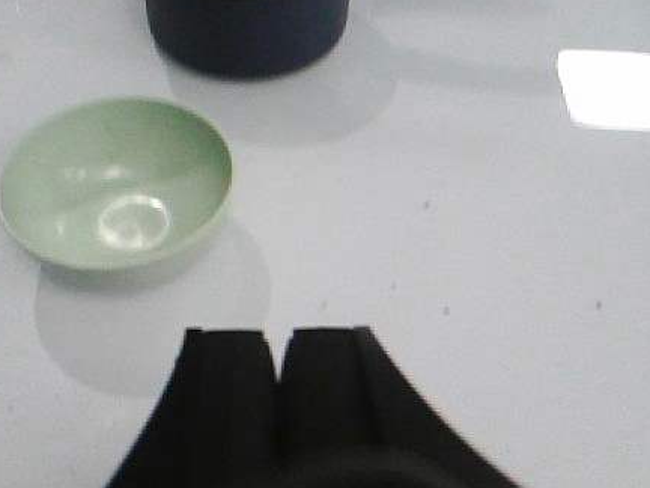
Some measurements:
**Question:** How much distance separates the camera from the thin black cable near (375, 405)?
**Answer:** I don't see any thin black cable in this image.

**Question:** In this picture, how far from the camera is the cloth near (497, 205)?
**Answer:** No cloth in view, so I can't say.

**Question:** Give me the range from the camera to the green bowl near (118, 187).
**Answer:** 19.0 inches

